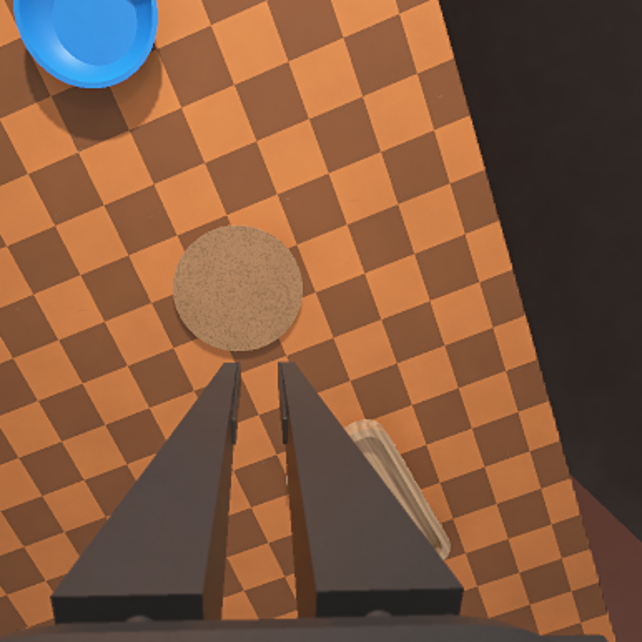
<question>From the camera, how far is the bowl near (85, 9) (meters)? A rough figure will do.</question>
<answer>The bowl near (85, 9) sits 0.21 m from the camera.</answer>
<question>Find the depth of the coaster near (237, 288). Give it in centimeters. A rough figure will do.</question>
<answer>The z-distance from the camera to the coaster near (237, 288) is 27 cm.</answer>
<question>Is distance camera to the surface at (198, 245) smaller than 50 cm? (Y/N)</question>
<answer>Y</answer>
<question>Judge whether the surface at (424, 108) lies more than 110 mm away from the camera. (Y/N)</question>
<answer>Y</answer>
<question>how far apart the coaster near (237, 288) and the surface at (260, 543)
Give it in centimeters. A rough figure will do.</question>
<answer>The direct distance between the coaster near (237, 288) and the surface at (260, 543) works out to 21 cm.</answer>
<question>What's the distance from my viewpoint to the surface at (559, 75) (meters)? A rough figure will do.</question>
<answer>The camera sees the surface at (559, 75) at a depth of 0.63 m.</answer>
